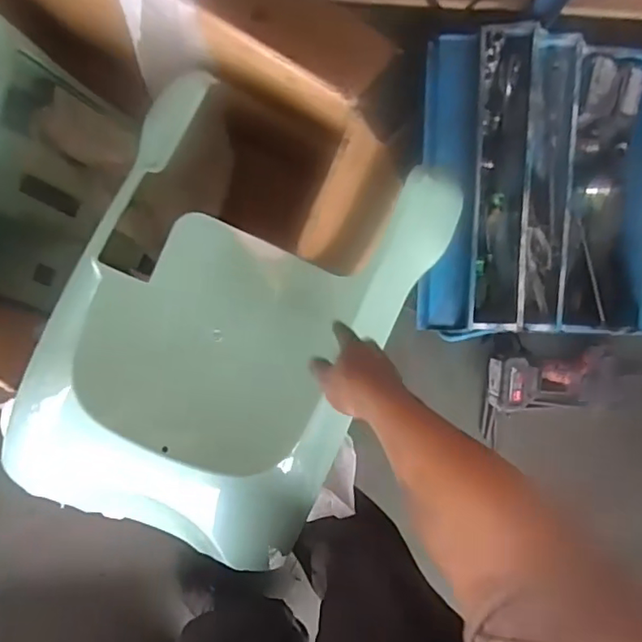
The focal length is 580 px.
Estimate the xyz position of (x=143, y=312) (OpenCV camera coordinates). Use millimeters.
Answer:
(-211, -2, 700)

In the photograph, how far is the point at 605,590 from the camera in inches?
58.38

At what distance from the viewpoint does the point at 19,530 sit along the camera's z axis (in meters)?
1.169

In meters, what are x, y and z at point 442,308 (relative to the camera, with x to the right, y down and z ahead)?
(0.228, -0.013, 1.086)

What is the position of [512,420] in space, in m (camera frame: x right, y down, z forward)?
(0.534, 0.290, 1.569)

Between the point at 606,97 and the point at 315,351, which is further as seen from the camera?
the point at 606,97

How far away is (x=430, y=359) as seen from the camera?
1.144 meters

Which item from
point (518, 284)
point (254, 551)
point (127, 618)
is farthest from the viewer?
point (127, 618)

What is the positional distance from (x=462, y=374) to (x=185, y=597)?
0.766 meters

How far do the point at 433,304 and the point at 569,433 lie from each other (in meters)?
0.650

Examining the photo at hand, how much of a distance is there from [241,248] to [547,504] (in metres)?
1.270

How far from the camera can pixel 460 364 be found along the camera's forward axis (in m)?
1.160

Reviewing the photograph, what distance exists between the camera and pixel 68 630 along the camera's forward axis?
117.1cm

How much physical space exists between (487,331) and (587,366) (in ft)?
0.866

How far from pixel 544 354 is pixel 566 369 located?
0.062 meters

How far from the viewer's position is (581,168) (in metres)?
1.236

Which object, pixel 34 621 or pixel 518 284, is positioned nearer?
pixel 518 284

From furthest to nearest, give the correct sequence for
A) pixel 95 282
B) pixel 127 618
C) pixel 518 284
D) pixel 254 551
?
pixel 127 618, pixel 518 284, pixel 254 551, pixel 95 282

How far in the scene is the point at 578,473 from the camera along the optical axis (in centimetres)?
148.3

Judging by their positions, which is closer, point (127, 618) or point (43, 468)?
point (43, 468)

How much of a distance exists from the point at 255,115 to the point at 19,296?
20.65 inches

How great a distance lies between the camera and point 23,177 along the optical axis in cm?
93.4

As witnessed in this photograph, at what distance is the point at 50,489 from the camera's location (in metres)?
0.751
